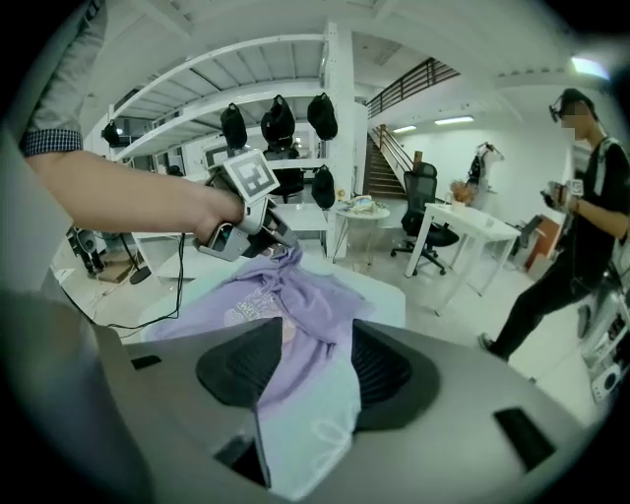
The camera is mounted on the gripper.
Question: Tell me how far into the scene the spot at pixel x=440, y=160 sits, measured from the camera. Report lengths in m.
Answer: 2.916 metres

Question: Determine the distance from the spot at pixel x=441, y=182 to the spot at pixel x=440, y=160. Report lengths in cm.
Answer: 59.7 centimetres

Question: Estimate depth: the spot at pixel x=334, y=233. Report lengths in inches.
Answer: 41.8 inches

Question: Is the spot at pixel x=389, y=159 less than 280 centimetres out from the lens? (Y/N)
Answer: N

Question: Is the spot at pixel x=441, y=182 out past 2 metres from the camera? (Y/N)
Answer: Y

